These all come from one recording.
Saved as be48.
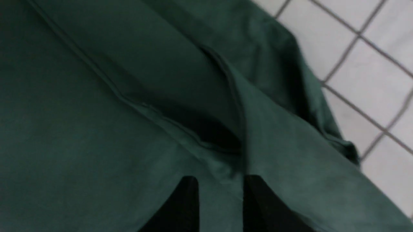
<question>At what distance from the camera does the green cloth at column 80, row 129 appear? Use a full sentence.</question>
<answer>The z-distance from the camera to the green cloth at column 80, row 129 is 21.6 cm.</answer>
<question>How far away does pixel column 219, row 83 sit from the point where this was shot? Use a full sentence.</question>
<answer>The distance between the lens and pixel column 219, row 83 is 21.7 cm.</answer>
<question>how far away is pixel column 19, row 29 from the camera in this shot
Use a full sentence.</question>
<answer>The distance from the camera to pixel column 19, row 29 is 20.4 cm.</answer>
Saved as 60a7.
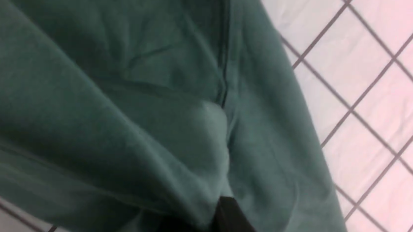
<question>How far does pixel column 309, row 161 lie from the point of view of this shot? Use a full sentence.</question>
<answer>The range from the camera to pixel column 309, row 161 is 26.8 cm.</answer>
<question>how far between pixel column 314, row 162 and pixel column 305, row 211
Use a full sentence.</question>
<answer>Between pixel column 314, row 162 and pixel column 305, row 211, the distance is 3.1 cm.</answer>
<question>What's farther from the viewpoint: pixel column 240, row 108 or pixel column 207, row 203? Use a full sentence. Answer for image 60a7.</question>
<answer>Depth comparison of pixel column 240, row 108 and pixel column 207, row 203: the farther is pixel column 240, row 108.</answer>
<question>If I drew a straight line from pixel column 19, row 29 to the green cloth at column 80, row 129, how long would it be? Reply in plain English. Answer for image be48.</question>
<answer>Straight-line distance, pixel column 19, row 29 to the green cloth at column 80, row 129: 8.0 cm.</answer>
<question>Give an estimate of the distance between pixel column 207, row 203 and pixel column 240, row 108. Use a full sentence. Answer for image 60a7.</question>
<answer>The distance from pixel column 207, row 203 to pixel column 240, row 108 is 14.1 cm.</answer>
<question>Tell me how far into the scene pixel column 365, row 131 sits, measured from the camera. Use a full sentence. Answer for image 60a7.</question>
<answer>Pixel column 365, row 131 appears at a camera distance of 29.4 cm.</answer>
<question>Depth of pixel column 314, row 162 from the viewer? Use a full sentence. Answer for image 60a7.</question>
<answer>The depth of pixel column 314, row 162 is 26.9 cm.</answer>
